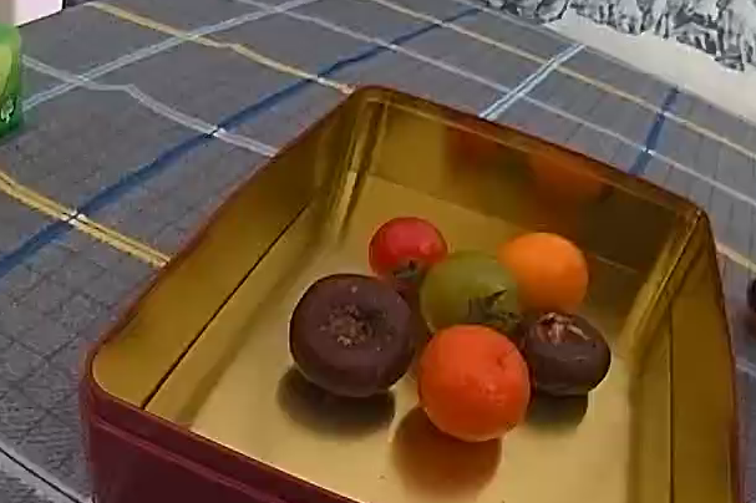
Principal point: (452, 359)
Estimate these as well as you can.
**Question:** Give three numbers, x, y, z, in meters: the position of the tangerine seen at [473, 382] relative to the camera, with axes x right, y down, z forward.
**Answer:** 0.004, 0.005, 0.241

